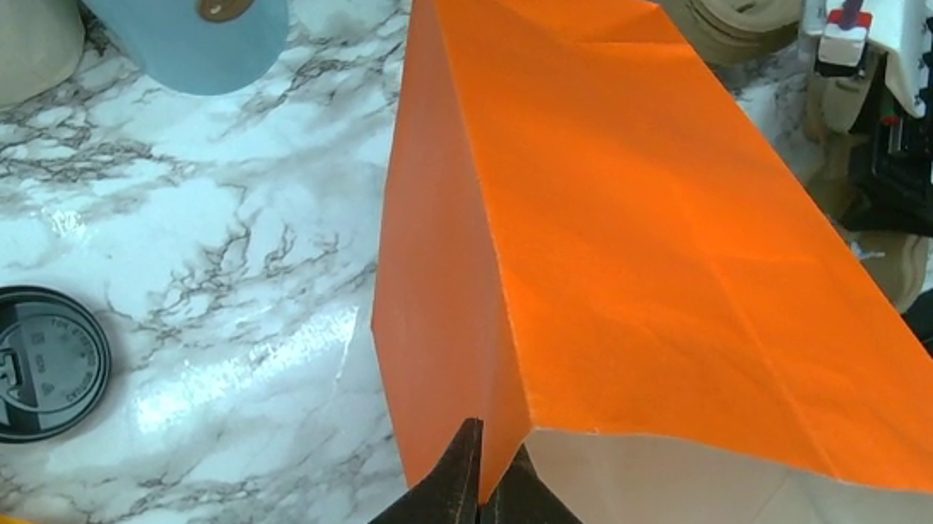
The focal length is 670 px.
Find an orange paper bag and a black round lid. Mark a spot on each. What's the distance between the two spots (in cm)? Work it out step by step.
Orange paper bag: pixel (612, 282), depth ≈ 15.2 cm
Black round lid: pixel (40, 350), depth ≈ 39.7 cm
Gap in the image plane ≈ 31.0 cm
Depth gap = 39.7 - 15.2 = 24.5 cm
Straight-line distance = sqrt(gap in the image plane^2 + depth gap^2) = sqrt(31.0^2 + 24.5^2) = 39.5 cm
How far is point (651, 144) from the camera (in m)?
0.20
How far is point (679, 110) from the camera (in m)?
0.23
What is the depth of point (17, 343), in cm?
39.5
